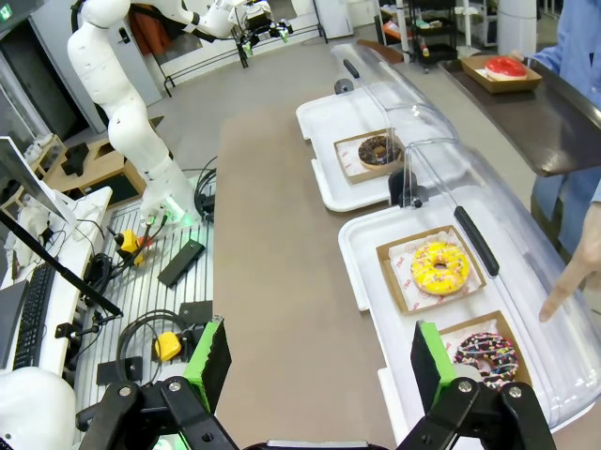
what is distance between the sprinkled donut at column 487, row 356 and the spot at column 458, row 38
approx. 132.1 in
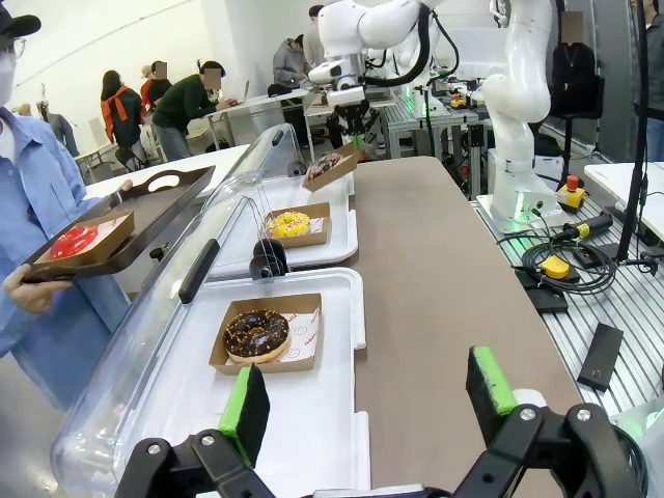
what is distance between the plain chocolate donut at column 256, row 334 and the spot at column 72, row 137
approx. 168.0 in
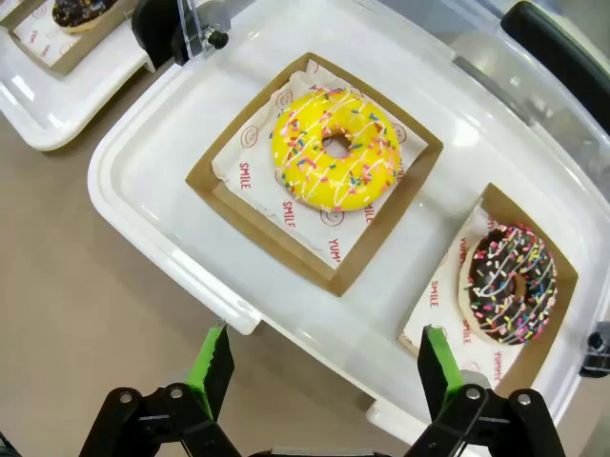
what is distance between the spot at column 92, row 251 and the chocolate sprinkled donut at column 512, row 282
approx. 12.8 in
